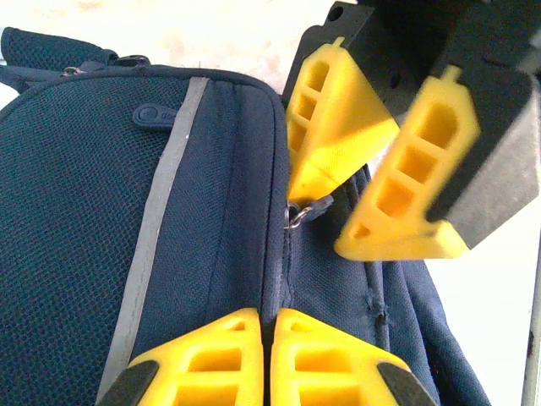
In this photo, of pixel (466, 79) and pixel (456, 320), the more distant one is pixel (456, 320).
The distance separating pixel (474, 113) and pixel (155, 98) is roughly 0.125 m.
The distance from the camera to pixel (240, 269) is 0.109 m.
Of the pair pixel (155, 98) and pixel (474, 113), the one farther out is pixel (155, 98).
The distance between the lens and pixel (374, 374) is 0.060 m.
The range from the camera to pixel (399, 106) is 0.141 m.
